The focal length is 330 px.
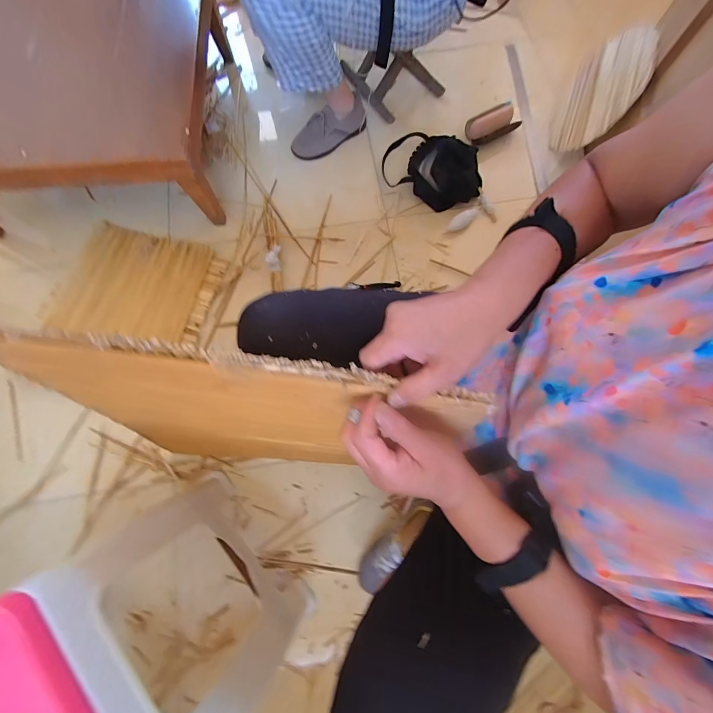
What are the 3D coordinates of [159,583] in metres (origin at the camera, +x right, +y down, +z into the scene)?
(-0.390, 0.451, 0.655)

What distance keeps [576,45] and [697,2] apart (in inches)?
21.14

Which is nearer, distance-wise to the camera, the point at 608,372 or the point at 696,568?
the point at 696,568

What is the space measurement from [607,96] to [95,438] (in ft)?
4.568

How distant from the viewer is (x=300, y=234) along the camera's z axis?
33.63 inches

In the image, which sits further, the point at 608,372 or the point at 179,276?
the point at 179,276

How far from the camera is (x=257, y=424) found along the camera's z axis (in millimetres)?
552

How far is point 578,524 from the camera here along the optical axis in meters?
0.251

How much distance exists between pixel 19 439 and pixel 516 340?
3.303 feet

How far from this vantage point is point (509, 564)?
0.938ft

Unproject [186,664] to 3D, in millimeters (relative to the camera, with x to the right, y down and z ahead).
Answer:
(-324, 587, 631)

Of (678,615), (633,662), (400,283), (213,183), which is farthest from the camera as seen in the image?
(213,183)

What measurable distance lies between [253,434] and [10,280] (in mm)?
832

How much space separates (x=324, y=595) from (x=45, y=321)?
0.861m

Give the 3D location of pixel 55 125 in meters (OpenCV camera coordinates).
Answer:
(-0.758, -0.581, 0.833)

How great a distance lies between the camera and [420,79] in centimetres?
95.6

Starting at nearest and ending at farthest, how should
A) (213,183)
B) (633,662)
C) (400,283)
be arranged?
(633,662), (400,283), (213,183)

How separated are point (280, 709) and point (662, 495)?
76.4 cm

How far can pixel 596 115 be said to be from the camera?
0.780m

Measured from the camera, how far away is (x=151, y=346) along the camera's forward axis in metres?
0.294

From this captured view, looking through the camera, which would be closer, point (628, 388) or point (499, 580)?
point (628, 388)

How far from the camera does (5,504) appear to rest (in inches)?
27.75

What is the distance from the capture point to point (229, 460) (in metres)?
0.726
